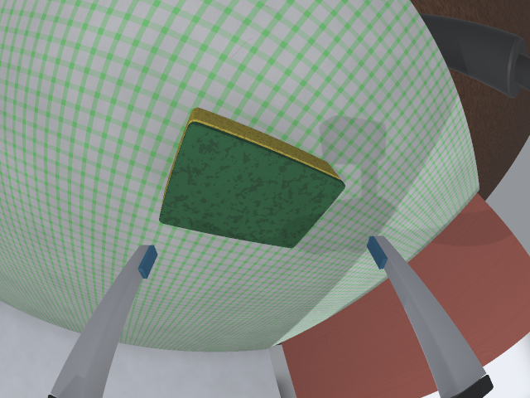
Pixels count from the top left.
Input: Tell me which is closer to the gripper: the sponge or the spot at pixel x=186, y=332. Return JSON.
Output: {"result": "sponge"}
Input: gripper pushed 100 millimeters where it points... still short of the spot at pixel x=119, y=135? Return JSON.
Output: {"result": false}
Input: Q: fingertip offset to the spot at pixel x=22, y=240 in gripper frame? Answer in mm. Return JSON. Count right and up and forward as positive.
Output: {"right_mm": -277, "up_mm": -41, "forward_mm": 32}
